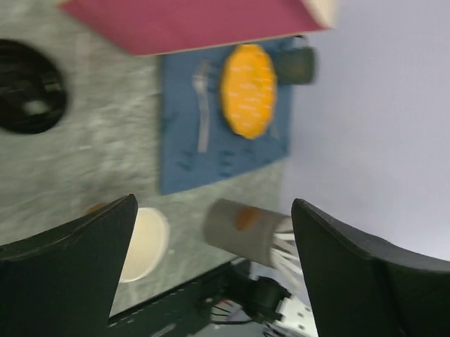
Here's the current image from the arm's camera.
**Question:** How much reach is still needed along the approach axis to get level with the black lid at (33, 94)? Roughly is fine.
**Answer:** roughly 6 in

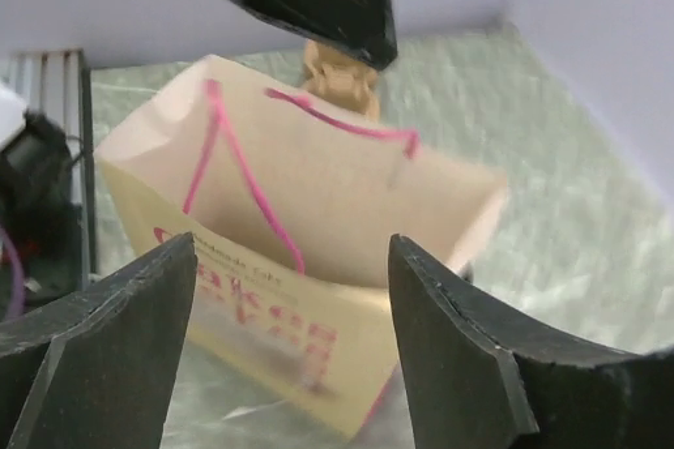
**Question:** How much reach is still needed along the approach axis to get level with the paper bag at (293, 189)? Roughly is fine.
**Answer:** roughly 7 in

